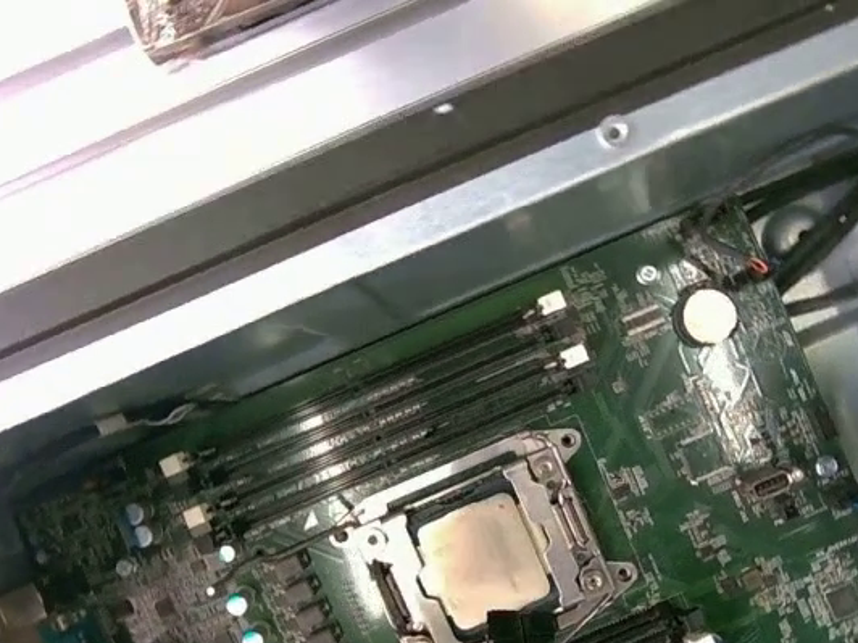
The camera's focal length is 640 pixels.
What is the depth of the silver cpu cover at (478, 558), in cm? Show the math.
True span ≈ 8.2 cm
Endpoints: (384, 597), (584, 515)
Span in the image = √((584 − 384)² + (597 − 515)²) = 216 px
Distance from the camera = focal length × true span / span in the image = 640 × 8.2 / 216 = 24.3 cm
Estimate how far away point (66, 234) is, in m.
0.27
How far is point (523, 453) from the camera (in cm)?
24.1
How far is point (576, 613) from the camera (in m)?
0.24
